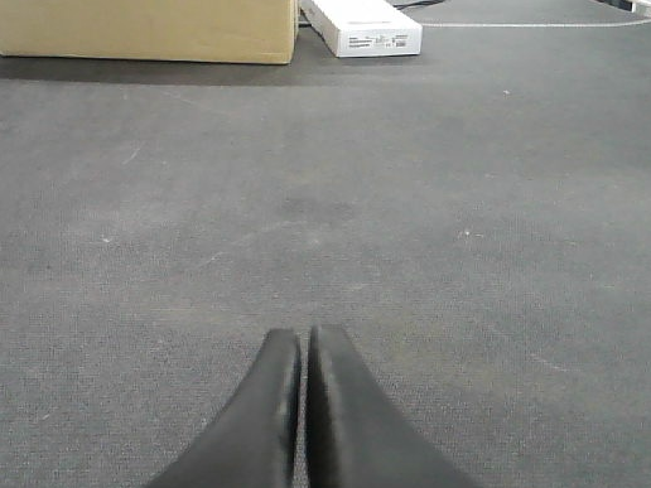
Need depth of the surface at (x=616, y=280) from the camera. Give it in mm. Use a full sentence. The range from the camera to the surface at (x=616, y=280) is 442 mm.
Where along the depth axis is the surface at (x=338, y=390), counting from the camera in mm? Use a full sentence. In this image, the depth of the surface at (x=338, y=390) is roughly 93 mm.
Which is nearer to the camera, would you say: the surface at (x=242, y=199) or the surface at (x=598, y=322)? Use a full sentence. Of the two, the surface at (x=242, y=199) and the surface at (x=598, y=322), the one nearest the camera is the surface at (x=598, y=322).
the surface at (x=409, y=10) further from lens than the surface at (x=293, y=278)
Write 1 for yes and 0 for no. 1
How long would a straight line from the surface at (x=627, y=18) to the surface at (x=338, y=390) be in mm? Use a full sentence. In the real scene, the surface at (x=627, y=18) and the surface at (x=338, y=390) are separated by 1472 mm, point to point.
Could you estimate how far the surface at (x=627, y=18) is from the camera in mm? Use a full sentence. Relative to the camera, the surface at (x=627, y=18) sits at a depth of 1325 mm.
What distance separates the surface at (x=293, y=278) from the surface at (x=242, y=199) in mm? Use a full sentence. A straight line from the surface at (x=293, y=278) to the surface at (x=242, y=199) would be 134 mm long.
